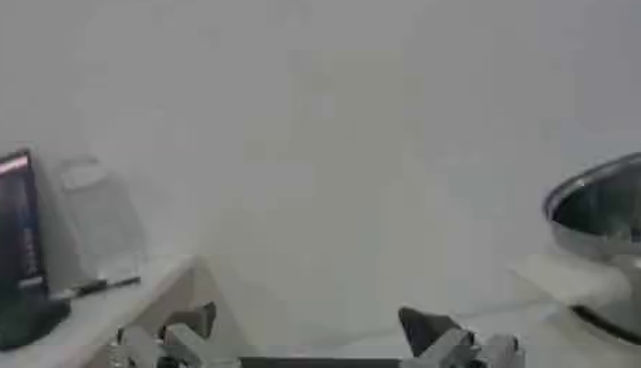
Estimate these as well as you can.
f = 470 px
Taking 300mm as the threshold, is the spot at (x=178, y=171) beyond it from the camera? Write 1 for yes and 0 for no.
1
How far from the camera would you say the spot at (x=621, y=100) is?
I'd estimate 660mm.
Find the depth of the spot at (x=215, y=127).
Roughly 738mm from the viewpoint.
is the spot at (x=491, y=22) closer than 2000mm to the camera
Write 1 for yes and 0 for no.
1
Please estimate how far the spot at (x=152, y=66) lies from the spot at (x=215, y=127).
My estimate is 141mm.
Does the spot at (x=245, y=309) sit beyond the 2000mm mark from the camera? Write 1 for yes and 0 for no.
0
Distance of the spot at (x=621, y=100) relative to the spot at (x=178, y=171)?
Approximately 651mm.
